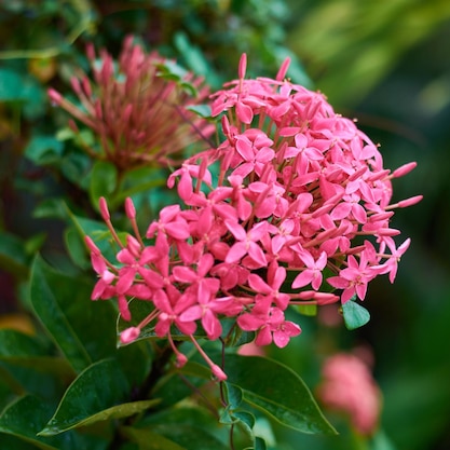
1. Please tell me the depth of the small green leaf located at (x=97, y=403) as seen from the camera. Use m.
Around 0.41 m.
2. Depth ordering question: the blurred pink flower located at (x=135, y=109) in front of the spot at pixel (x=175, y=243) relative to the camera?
No.
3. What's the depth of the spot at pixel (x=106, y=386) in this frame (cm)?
41 cm or so.
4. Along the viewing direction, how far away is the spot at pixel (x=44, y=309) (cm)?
Close to 44 cm.
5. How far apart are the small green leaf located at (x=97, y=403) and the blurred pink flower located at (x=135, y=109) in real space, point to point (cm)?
Around 13 cm, point to point.
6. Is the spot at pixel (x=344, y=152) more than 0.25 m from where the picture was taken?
Yes.
